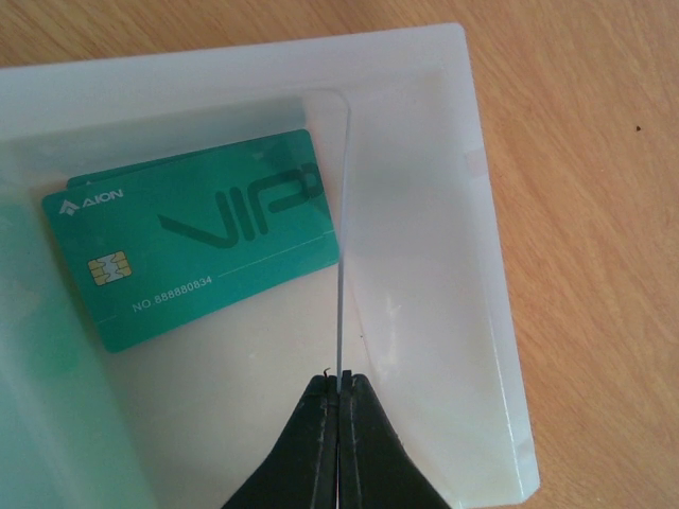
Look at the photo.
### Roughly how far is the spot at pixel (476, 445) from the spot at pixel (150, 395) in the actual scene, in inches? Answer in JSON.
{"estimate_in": 4.5}

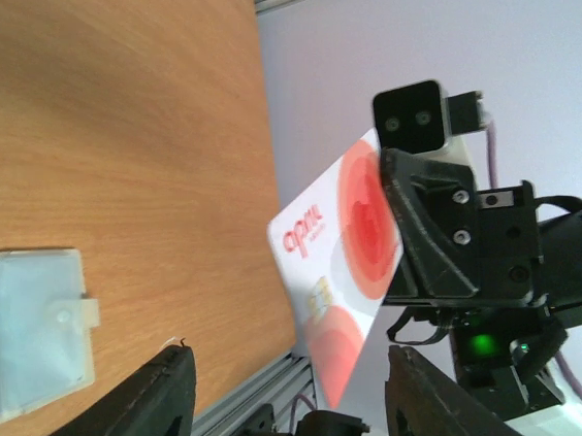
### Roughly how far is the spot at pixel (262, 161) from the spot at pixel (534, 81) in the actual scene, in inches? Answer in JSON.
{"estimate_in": 18.7}

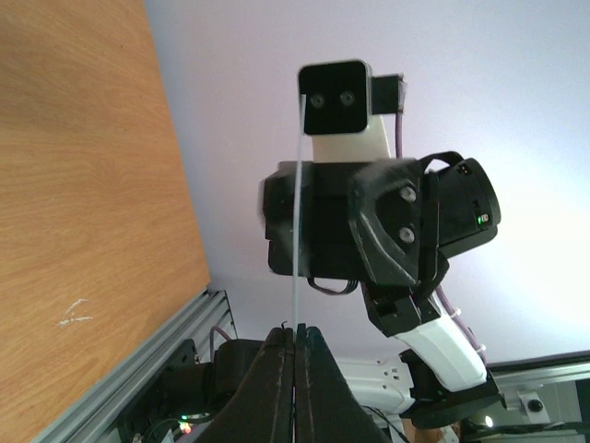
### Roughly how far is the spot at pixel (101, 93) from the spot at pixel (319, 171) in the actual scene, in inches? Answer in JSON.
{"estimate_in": 16.3}

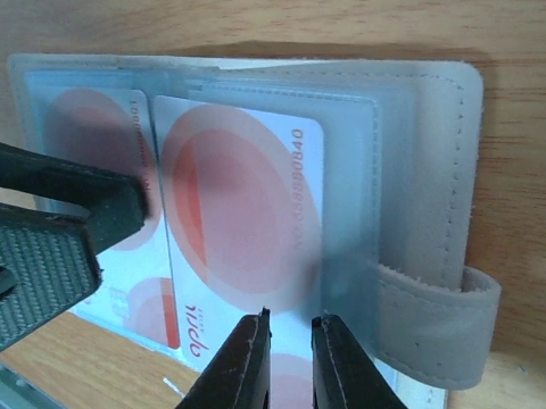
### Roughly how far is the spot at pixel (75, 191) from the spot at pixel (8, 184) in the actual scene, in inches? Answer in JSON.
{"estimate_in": 0.8}

